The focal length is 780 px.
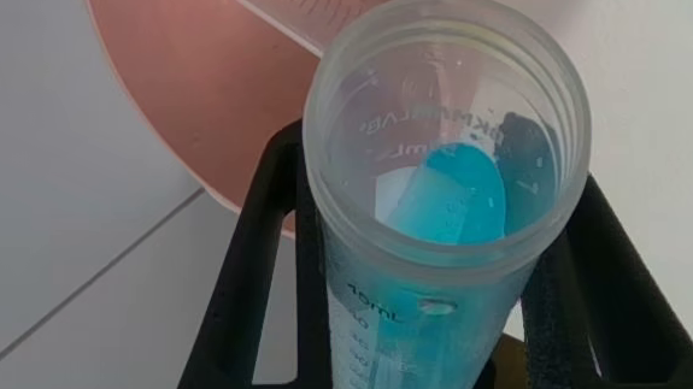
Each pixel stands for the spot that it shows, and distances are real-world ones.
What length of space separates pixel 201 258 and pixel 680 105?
317 millimetres

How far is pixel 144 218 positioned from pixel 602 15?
279 mm

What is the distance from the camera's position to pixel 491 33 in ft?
0.330

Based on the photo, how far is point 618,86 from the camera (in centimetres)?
26.5

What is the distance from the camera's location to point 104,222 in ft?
1.346

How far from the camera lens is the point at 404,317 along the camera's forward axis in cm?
10.7

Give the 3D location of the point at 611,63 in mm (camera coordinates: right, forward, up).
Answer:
(90, 261, 44)

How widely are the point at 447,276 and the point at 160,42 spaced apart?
23.4 centimetres

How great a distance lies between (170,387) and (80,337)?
0.336ft

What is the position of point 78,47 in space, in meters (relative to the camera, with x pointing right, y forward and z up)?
(-0.124, 0.360, 0.068)

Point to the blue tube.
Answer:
(438,227)

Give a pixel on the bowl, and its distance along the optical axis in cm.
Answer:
(154, 10), 29.6 cm

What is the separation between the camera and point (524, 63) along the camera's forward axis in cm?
10.1

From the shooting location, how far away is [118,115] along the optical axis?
1.292ft

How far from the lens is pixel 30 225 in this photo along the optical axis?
37.1 centimetres

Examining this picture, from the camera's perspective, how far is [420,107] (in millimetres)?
113
